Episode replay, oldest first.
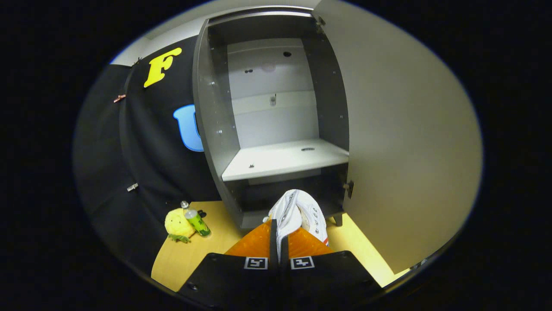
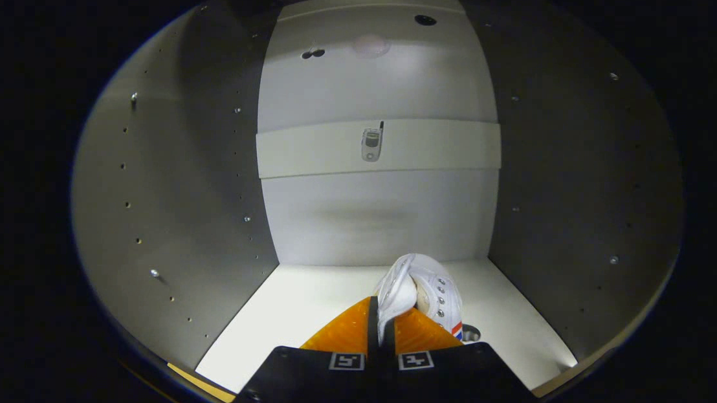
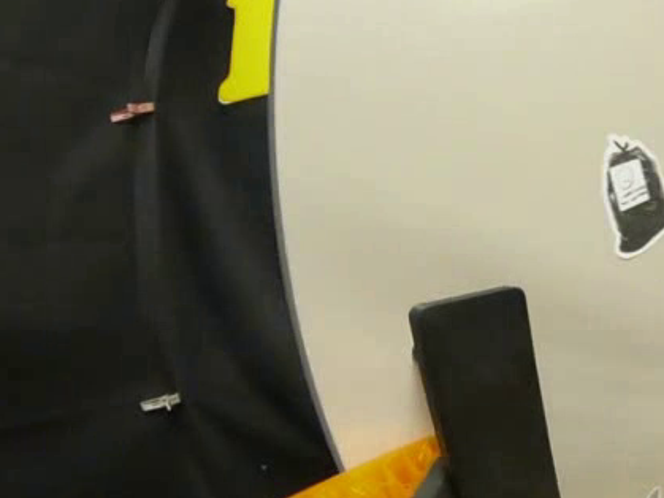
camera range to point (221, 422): 100 centimeters
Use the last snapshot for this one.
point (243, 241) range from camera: 94 centimeters
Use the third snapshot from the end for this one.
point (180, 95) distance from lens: 48 centimeters
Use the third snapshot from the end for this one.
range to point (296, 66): 44 centimeters
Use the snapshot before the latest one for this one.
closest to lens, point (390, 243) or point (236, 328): point (236, 328)
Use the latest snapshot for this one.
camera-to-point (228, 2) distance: 95 centimeters
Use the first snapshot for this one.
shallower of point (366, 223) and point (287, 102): point (366, 223)
